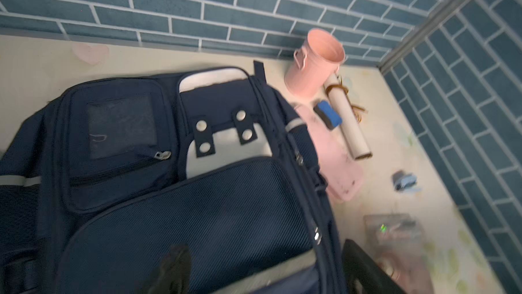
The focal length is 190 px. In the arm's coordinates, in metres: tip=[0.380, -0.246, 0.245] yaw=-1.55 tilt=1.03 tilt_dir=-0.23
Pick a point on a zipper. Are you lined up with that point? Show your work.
Zipper: pixel (154, 155)
Spot straight below the gripper: (204, 252)
Error right in the image ≈ -0.086 m
Error up in the image ≈ 0.111 m
Image right, in the arm's axes = (cos(yaw), sin(yaw)) = (cos(-1.55), sin(-1.55)) = (0.021, -1.000)
Image up, in the arm's axes = (-sin(yaw), cos(yaw)) = (1.000, 0.021)
Move = error right × image right + error up × image up = -0.086 × (0.021, -1.000) + 0.111 × (1.000, 0.021) = (0.109, 0.088) m
New position = tip + move = (0.380, -0.246) + (0.109, 0.088) = (0.489, -0.158) m
Distance to move = √(0.109² + 0.088²) = 0.140 m
Lined up (within 0.02 m)? 0.140 ≥ 0.02, so no
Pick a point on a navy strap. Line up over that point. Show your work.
Navy strap: pixel (259, 65)
Spot straight below the gripper: (204, 252)
Error right in the image ≈ 0.083 m
Error up in the image ≈ 0.381 m
Image right, in the arm's axes = (cos(yaw), sin(yaw)) = (cos(-1.55), sin(-1.55)) = (0.021, -1.000)
Image up, in the arm's axes = (-sin(yaw), cos(yaw)) = (1.000, 0.021)
Move = error right × image right + error up × image up = 0.083 × (0.021, -1.000) + 0.381 × (1.000, 0.021) = (0.383, -0.075) m
New position = tip + move = (0.380, -0.246) + (0.383, -0.075) = (0.763, -0.321) m
Distance to move = √(0.383² + (-0.075)²) = 0.390 m
Lined up already (within 0.02 m)? 0.390 ≥ 0.02, so no
